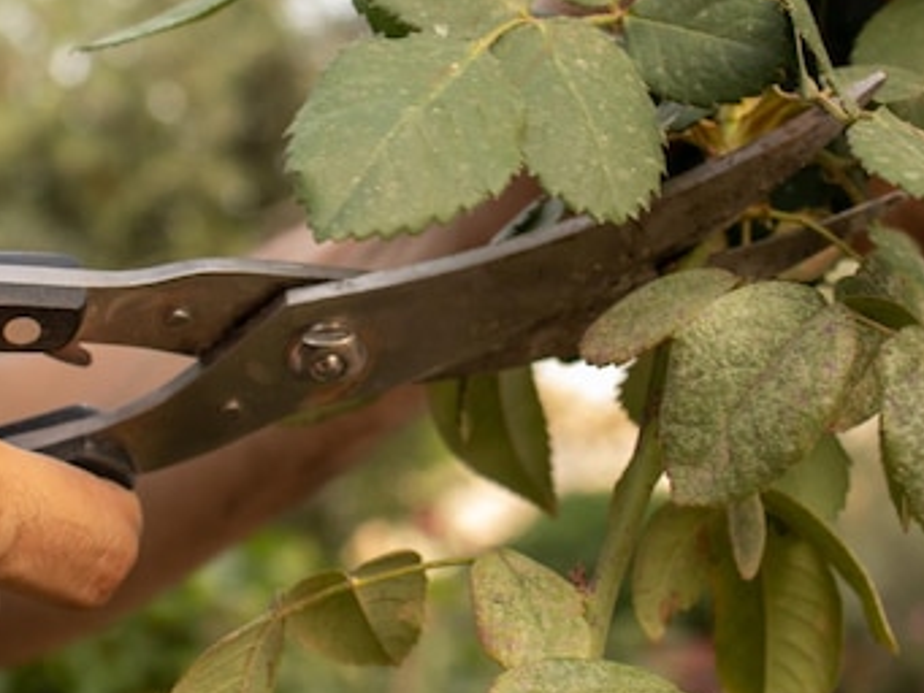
How much jaw opening does the thin stem at pixel (627, 515) require (millimeters)? Answer in JSON. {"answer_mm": 6}
